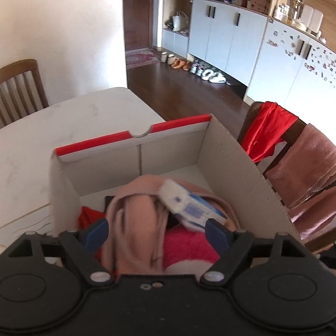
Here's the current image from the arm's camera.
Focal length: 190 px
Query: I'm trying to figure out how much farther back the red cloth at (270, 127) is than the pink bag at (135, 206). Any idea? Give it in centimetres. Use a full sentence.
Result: Seen from the camera, the red cloth at (270, 127) lies further off than the pink bag at (135, 206) by about 26.7 cm.
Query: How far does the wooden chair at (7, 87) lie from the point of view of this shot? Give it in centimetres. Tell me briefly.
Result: The depth of the wooden chair at (7, 87) is 67.8 cm.
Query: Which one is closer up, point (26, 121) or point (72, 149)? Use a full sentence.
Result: Of the two, point (26, 121) and point (72, 149), the one nearest the camera is point (72, 149).
